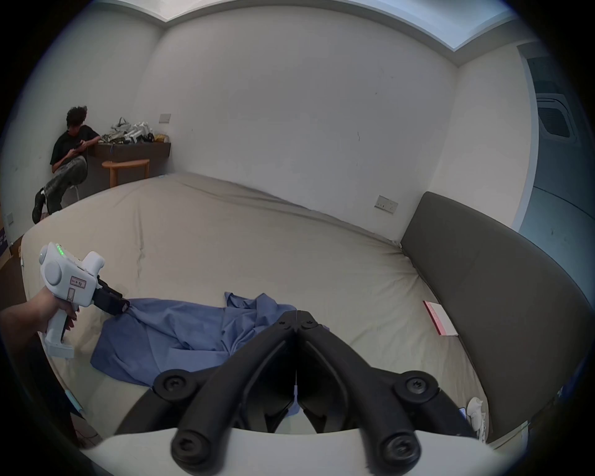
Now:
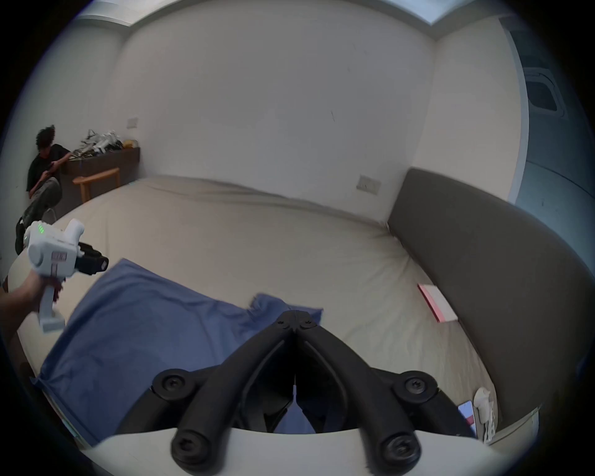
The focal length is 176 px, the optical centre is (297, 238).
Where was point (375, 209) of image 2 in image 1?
[390, 228]
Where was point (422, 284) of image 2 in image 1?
[428, 301]
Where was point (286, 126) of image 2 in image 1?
[315, 142]
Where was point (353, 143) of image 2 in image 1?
[375, 164]
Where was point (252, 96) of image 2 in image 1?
[286, 110]
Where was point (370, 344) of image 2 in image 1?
[379, 344]
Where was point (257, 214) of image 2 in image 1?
[282, 221]
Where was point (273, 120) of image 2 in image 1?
[303, 135]
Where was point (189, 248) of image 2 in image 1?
[223, 245]
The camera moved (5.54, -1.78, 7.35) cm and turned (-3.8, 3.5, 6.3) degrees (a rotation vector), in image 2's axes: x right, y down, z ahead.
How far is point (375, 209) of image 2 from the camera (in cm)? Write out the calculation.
Same point in image 1: (390, 228)
Lens distortion: too large to triangulate
Depth by eye ≈ 126.2 cm
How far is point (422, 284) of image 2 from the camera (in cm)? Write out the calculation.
Same point in image 1: (428, 301)
Lens distortion: too large to triangulate
Depth by eye ≈ 65.3 cm
